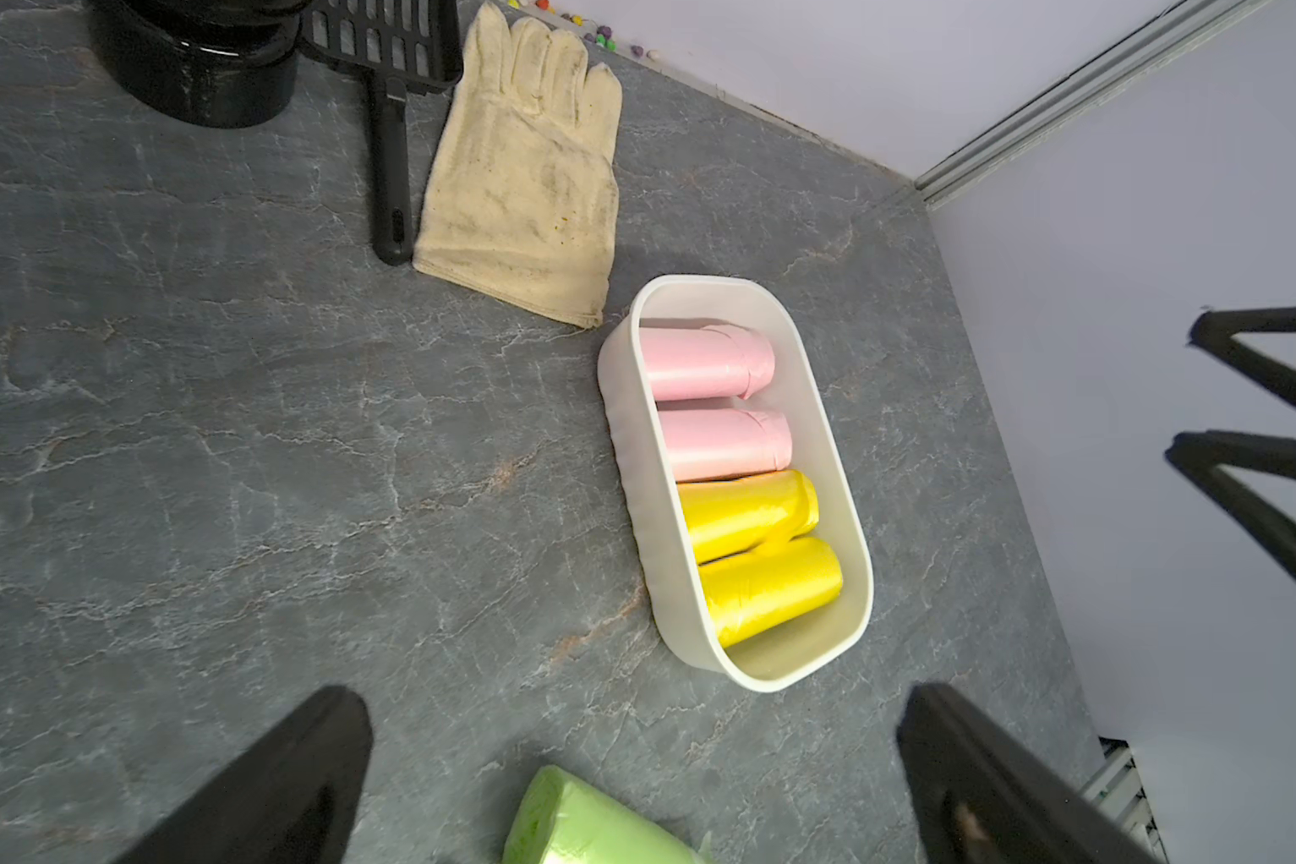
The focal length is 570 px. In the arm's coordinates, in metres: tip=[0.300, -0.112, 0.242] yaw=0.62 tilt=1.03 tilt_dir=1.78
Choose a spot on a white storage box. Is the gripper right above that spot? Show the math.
White storage box: at (626, 463)
Going straight down, the gripper lands at: (352, 692)
Error right in the picture ≈ 0.139 m
Error up in the picture ≈ 0.123 m
Picture right, in the arm's axes = (cos(yaw), sin(yaw)) = (cos(0.62), sin(0.62)) = (0.814, 0.581)
Picture up, in the arm's axes = (-sin(yaw), cos(yaw)) = (-0.581, 0.814)
Move = error right × picture right + error up × picture up = 0.139 × (0.814, 0.581) + 0.123 × (-0.581, 0.814) = (0.042, 0.181) m
Goal = tip + move = (0.300, -0.112) + (0.042, 0.181) = (0.342, 0.069) m
Distance to move = √(0.042² + 0.181²) = 0.186 m
Lined up (within 0.02 m)? 0.186 ≥ 0.02, so no
